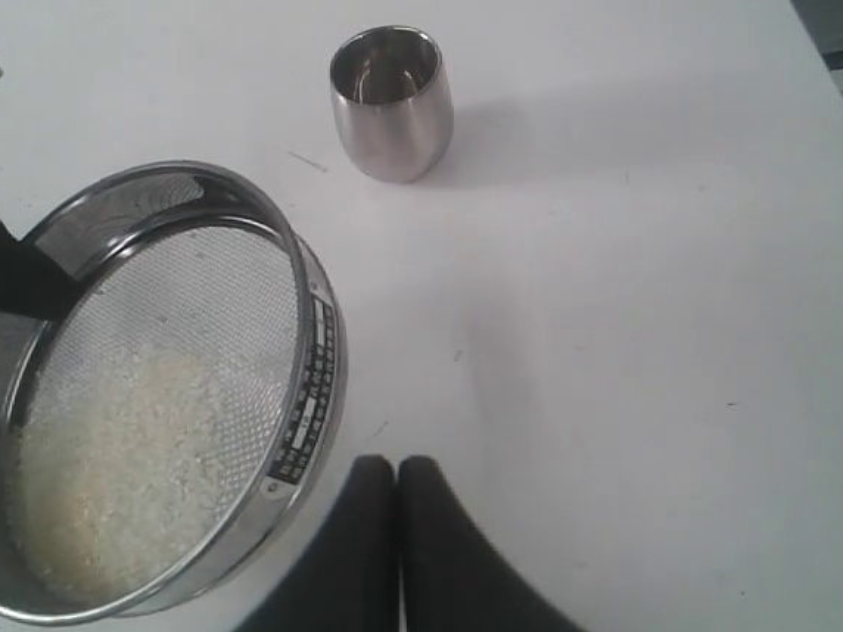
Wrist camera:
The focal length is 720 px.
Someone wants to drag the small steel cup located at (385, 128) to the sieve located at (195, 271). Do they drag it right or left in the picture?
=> Left
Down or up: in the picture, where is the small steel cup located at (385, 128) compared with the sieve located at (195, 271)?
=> Up
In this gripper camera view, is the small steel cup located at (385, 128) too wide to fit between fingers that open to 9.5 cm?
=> Nope
